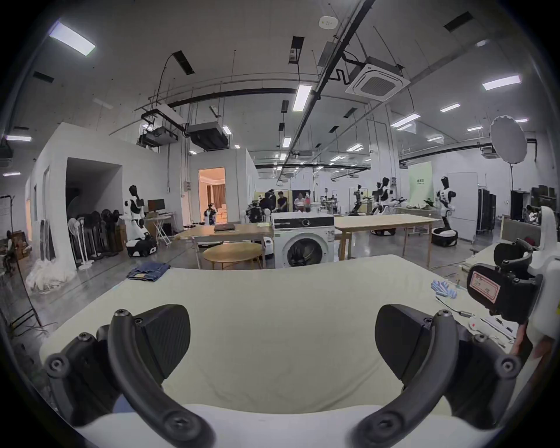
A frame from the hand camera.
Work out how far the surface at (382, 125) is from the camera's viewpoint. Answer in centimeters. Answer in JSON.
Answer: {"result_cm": 526.7}
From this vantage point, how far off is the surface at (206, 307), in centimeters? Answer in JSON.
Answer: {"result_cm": 62.2}
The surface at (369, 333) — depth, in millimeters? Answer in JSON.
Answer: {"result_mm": 430}
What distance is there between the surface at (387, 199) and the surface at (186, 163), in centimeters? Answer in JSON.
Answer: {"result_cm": 679.7}
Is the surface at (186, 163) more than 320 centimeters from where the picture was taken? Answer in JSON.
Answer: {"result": true}
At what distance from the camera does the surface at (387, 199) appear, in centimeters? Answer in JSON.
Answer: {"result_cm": 374.7}
